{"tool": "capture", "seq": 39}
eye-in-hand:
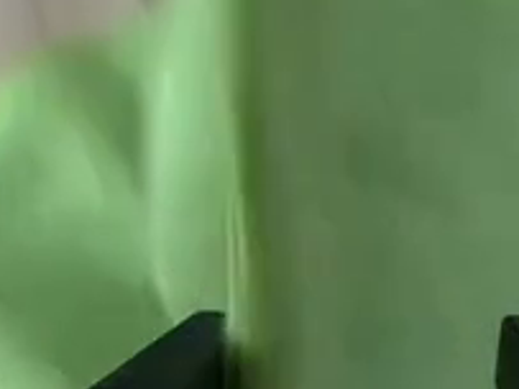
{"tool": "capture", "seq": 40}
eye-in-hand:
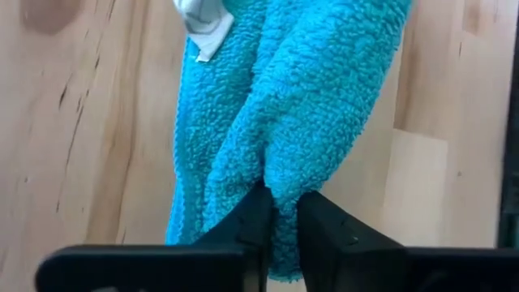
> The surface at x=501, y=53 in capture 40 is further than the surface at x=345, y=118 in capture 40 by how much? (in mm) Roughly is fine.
34
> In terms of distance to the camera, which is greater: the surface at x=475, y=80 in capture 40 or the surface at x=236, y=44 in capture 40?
surface at x=475, y=80 in capture 40
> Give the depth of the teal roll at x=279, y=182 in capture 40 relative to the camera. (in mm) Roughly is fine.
91
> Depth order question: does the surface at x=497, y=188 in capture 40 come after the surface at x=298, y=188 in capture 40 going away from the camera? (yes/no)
Yes.
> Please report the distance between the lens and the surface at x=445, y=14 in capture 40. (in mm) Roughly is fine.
107
